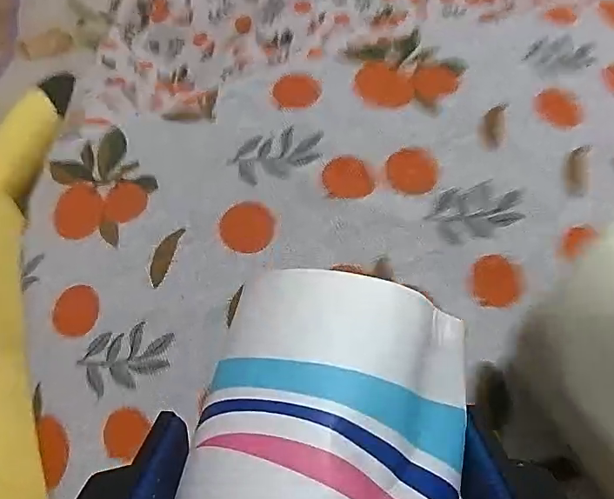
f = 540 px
How far back from the lens is point (105, 274)?
A: 2.3 inches
B: 7.8 inches
C: 5.2 inches
D: 3.5 inches
B: 7.8 inches
How far back from the lens is point (277, 118)?
A: 8.6 inches
B: 5.6 inches
A: 8.6 inches
How far back from the lens is point (479, 476)?
A: 2.3 inches
B: 3.5 inches
C: 1.0 inches
D: 1.5 inches
B: 3.5 inches
How far back from the lens is point (402, 217)?
A: 16.4 inches
B: 7.5 inches
B: 7.5 inches
How far back from the lens is point (360, 109)?
A: 26.8 inches
B: 15.0 inches
C: 8.4 inches
C: 8.4 inches
How far back from the lens is point (447, 84)?
A: 8.5 inches
B: 24.4 inches
C: 41.4 inches
D: 14.4 inches
A: 8.5 inches
